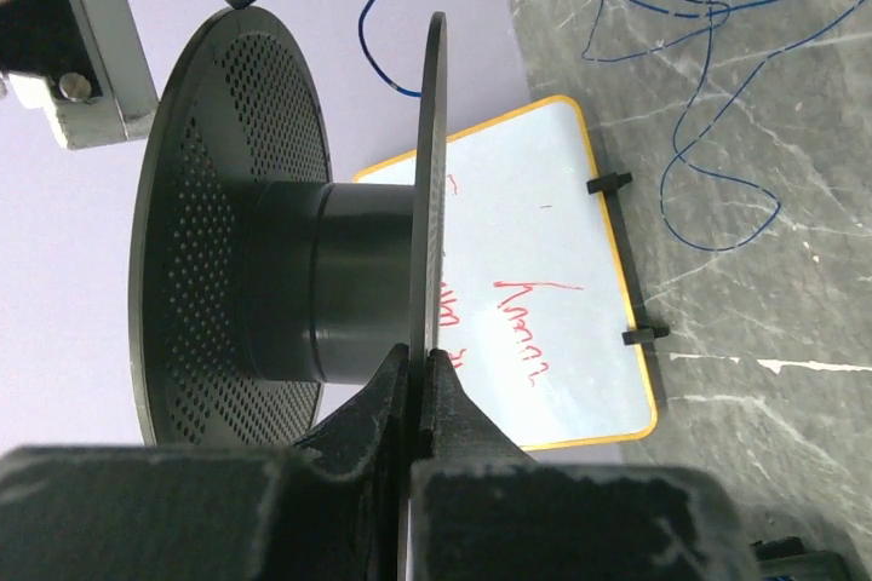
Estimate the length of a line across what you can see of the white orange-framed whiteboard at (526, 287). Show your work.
Actual span ≈ 34.9 cm
Edges: (486, 122), (565, 446)
Span in pixels = √((565 − 486)² + (446 − 122)²) = 333 px
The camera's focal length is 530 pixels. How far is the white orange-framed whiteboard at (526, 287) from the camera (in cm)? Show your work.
Distance = focal length × actual span / span in pixels = 530 × 34.9 / 333 = 55.5 cm
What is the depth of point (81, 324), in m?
0.595
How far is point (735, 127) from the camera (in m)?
0.361
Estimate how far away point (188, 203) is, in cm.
13.7
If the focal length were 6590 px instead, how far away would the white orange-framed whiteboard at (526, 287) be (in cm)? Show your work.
Distance = focal length × actual span / span in pixels = 6590 × 34.9 / 333 = 690.7 cm
